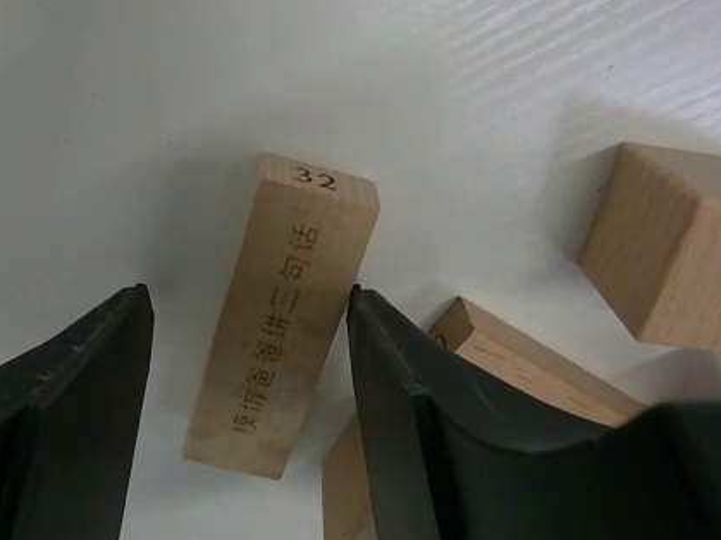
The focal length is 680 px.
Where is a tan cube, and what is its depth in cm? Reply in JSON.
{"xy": [701, 255], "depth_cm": 11.5}
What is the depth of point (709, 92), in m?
0.131
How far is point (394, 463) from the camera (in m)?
0.088
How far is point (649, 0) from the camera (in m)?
0.124
